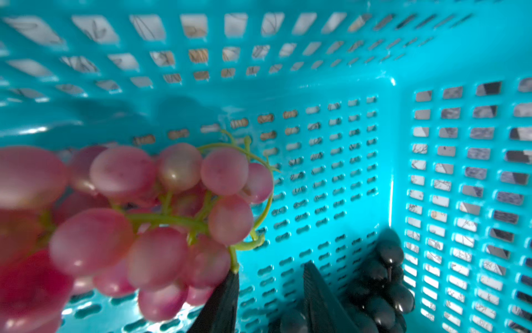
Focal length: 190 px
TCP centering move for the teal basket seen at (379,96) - 7.5 centimeters right, 7.0 centimeters up.
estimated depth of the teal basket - 12.7 centimeters.
